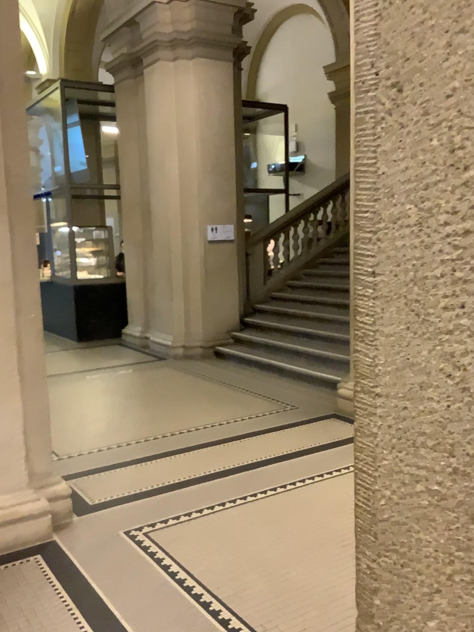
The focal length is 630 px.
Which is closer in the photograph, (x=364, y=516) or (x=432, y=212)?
(x=432, y=212)

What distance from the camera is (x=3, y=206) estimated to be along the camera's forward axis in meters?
3.27

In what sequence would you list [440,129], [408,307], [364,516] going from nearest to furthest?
[440,129] < [408,307] < [364,516]

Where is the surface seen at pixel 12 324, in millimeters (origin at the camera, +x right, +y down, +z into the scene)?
(-1213, 48, 3425)

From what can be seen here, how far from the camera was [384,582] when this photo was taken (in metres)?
0.40

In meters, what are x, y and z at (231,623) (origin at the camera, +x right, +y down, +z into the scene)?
(-0.02, 1.29, 2.65)

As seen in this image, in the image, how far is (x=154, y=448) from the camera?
4807 millimetres

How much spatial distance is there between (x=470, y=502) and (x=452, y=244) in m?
0.14

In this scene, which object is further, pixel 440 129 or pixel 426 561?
pixel 426 561

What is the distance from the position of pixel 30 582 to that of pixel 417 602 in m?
3.08

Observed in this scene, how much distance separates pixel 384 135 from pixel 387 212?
0.15 feet

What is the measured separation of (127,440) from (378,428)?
4767 mm

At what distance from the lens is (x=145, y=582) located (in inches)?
118

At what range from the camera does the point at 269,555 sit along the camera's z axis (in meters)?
3.23

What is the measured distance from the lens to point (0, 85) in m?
3.23

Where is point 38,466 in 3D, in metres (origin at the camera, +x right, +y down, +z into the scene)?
(-1.14, 0.87, 3.63)

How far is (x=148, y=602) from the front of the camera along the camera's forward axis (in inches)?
111

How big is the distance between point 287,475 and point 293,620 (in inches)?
64.6

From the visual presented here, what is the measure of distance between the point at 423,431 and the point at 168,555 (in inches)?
124

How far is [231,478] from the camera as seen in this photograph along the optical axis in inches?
168

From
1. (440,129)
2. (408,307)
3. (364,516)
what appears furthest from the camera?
(364,516)

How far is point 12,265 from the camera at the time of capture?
3373 mm

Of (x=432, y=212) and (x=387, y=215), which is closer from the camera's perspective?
(x=432, y=212)
